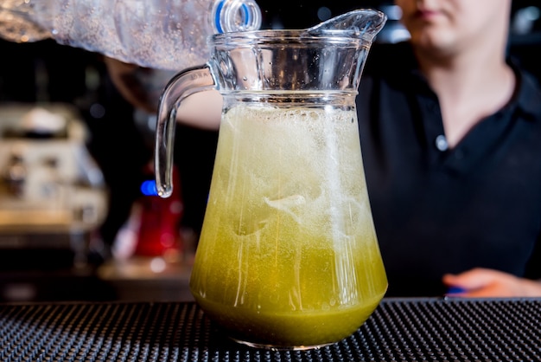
For a two-finger grasp, how wide is the glass pitcher located at [284, 185]? Answer: 132 millimeters
how big is the glass pitcher located at [284, 185] lengthwise Answer: 200 millimeters
